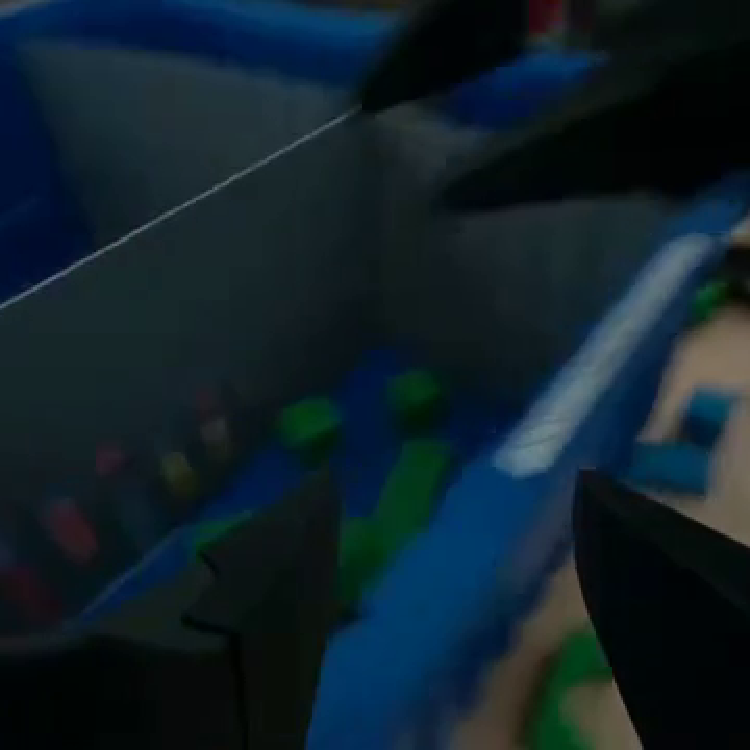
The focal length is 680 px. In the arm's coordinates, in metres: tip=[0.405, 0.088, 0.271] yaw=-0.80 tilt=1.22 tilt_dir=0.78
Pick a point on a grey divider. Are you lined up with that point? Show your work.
Grey divider: pixel (167, 121)
Spot straight below the gripper: (456, 643)
Gap right in the image ≈ -0.158 m
Gap up in the image ≈ 0.353 m
Image right, in the arm's axes = (cos(yaw), sin(yaw)) = (cos(-0.80), sin(-0.80)) = (0.697, -0.717)
Image up, in the arm's axes = (-sin(yaw), cos(yaw)) = (0.717, 0.697)
Move = gap right × image right + gap up × image up = -0.158 × (0.697, -0.717) + 0.353 × (0.717, 0.697) = (0.143, 0.359) m
Target = tip + move = (0.405, 0.088) + (0.143, 0.359) = (0.548, 0.447) m
Length of the move = √(0.143² + 0.359²) = 0.386 m
Lined up (within 0.02 m)? 0.386 ≥ 0.02, so no
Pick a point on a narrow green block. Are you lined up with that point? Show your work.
Narrow green block: pixel (417, 398)
Spot straight below the gripper: (456, 643)
Gap right in the image ≈ -0.006 m
Gap up in the image ≈ 0.230 m
Image right, in the arm's axes = (cos(yaw), sin(yaw)) = (cos(-0.80), sin(-0.80)) = (0.697, -0.717)
Image up, in the arm's axes = (-sin(yaw), cos(yaw)) = (0.717, 0.697)
Move = gap right × image right + gap up × image up = -0.006 × (0.697, -0.717) + 0.230 × (0.717, 0.697) = (0.161, 0.165) m
Target = tip + move = (0.405, 0.088) + (0.161, 0.165) = (0.566, 0.253) m
Length of the move = √(0.161² + 0.165²) = 0.231 m
Lined up (within 0.02 m)? 0.231 ≥ 0.02, so no
